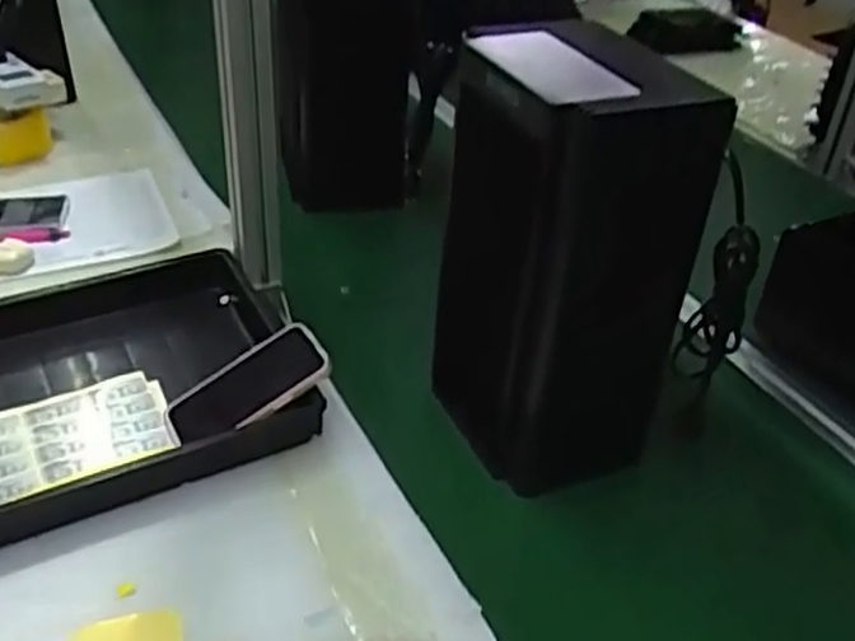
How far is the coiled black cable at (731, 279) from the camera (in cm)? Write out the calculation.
Opposite edges: (737, 157), (679, 375)
Actual size ≈ 17.5 cm
Apparent size = √((737 − 679)² + (375 − 157)²) = 226 px
Focal length ≈ 900 px
Depth = focal length × actual size / apparent size = 900 × 17.5 / 226 = 69.7 cm
